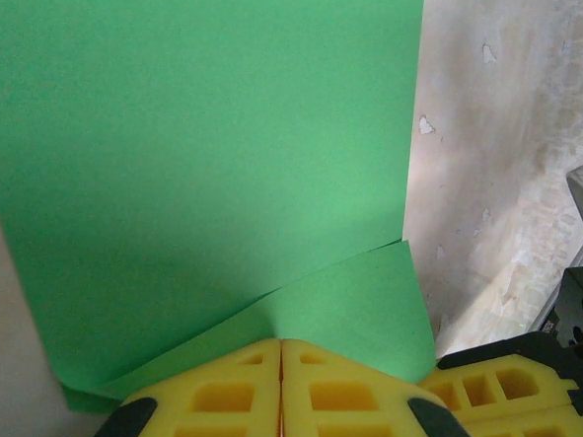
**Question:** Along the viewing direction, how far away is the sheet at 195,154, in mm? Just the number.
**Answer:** 69

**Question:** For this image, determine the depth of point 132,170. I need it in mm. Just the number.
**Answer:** 61

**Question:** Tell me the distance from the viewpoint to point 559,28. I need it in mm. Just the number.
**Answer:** 211

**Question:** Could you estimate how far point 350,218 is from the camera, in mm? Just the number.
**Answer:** 107

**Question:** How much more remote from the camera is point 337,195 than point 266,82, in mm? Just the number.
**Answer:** 24

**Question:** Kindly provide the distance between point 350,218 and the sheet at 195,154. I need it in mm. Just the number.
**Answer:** 52

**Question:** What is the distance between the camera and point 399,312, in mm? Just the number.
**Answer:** 127

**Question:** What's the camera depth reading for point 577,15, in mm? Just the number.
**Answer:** 231

